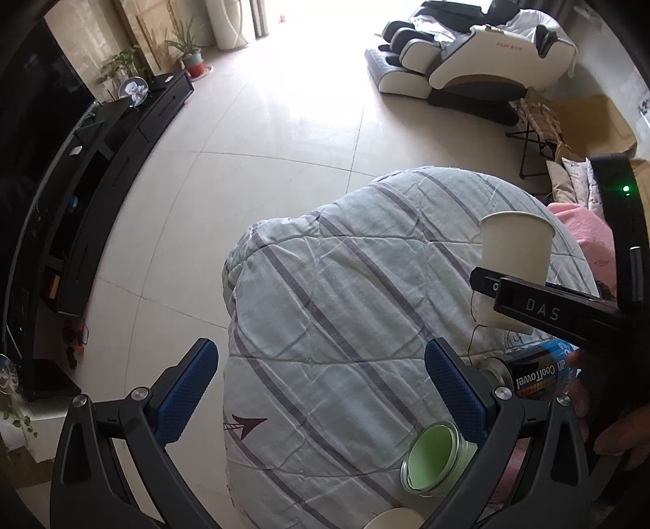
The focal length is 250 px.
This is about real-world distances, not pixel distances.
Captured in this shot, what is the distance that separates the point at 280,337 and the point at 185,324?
0.879m

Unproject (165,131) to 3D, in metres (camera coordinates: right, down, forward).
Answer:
(-0.953, -0.845, 1.168)

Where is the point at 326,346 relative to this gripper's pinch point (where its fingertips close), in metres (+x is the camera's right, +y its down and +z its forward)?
(0.006, 0.028, 0.063)

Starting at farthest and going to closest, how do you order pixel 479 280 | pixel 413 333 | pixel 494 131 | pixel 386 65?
pixel 494 131 > pixel 386 65 > pixel 413 333 > pixel 479 280

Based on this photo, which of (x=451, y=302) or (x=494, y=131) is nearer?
(x=451, y=302)

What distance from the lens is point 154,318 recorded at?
2.922ft

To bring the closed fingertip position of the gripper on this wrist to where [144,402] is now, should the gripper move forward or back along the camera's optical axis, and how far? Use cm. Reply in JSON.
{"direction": "back", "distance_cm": 7.3}

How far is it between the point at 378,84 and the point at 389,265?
1.516m

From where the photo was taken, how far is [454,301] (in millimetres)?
204

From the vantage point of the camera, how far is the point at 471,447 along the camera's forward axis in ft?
0.407

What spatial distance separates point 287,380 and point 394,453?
0.385 feet

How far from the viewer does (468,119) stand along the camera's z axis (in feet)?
4.076

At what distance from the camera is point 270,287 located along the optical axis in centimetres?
21.0

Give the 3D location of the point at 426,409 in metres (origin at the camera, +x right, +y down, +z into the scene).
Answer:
(0.094, 0.124, 0.178)

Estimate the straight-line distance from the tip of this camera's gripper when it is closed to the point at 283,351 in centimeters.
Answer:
7.5

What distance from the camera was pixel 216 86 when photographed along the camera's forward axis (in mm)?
1285

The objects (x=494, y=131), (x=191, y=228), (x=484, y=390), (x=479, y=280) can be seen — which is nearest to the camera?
(x=484, y=390)

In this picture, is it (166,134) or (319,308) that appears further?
(166,134)

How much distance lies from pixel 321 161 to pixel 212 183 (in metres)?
0.526

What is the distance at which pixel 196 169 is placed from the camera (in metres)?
1.082

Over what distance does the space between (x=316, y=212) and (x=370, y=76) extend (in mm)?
1684

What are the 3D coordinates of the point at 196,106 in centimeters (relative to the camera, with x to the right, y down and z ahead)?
(-79.5, -103.9, 122.6)

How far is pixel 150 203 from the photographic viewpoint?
1032mm

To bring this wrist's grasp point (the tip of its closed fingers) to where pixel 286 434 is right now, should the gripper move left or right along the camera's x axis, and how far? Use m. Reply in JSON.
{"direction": "left", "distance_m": 0.027}

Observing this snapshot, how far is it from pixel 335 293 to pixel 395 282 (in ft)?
0.174

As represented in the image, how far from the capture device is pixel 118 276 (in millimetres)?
931

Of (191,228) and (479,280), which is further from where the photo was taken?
(191,228)
